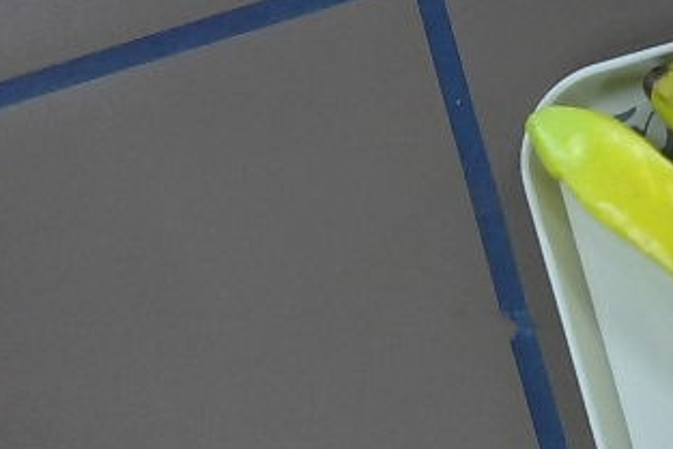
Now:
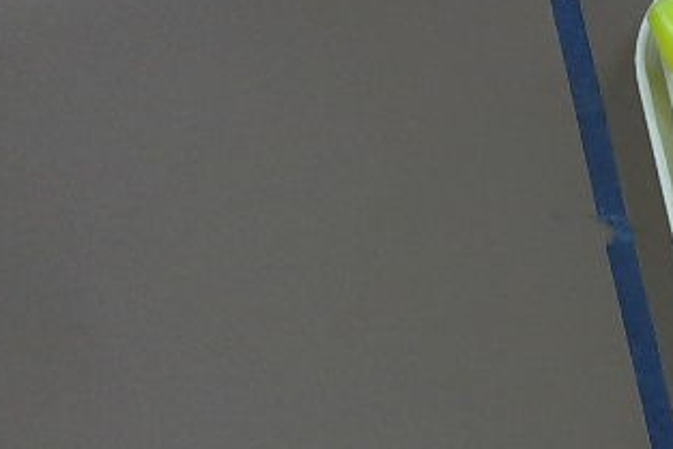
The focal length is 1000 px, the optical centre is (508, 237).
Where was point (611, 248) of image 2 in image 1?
[515, 342]
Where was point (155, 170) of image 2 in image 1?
[95, 284]
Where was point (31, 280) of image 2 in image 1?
out of view
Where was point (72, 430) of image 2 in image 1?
out of view
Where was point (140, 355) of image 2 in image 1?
out of view
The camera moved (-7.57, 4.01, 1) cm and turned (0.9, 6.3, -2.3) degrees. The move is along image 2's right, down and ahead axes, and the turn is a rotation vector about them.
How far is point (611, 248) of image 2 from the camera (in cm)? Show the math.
Match in image 1: (515, 342)
Lens distortion: small
With the camera's turn undone = (515, 342) rotated by (-0.9, -6.3, 2.3) degrees = (400, 357)
Parallax in x = 400 - 611 = -211 px
Pixels from centre = 400 - 508 = -108 px
Depth = (focal length * move right - pixels from centre * move ahead) / parallax = (1000 * (-7.57) - (-108) * 1) / (-211) = (-7570 - (-108)) / (-211) = -7462 / (-211) = 35.4 cm
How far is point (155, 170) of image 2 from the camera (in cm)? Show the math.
Match in image 1: (95, 284)
Lens distortion: small
With the camera's turn undone = (95, 284) rotated by (-0.9, -6.3, 2.3) degrees = (-43, 283)
Parallax in x = -43 - 155 = -198 px
Pixels from centre = -43 - 508 = -551 px
Depth = (focal length * move right - pixels from centre * move ahead) / parallax = (1000 * (-7.57) - (-551) * 1) / (-198) = (-7570 - (-551)) / (-198) = -7019 / (-198) = 35.4 cm
